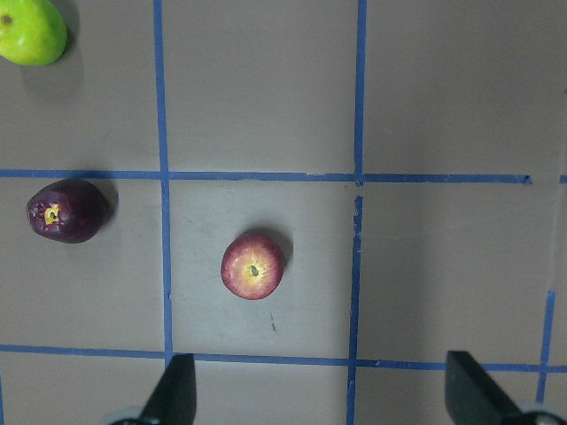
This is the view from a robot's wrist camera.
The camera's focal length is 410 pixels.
As seen in the frame, on which horizontal side of the red apple at <252, 266> are the fingertips?
1. left
2. right
2
To get the dark purple apple at <66, 210> over to the red apple at <252, 266>, would it have to go right or left in the image?
1. right
2. left
1
Hey, if I want the gripper to keep clear of the dark purple apple at <66, 210>, should it head down or up in the picture?
1. down
2. up
1
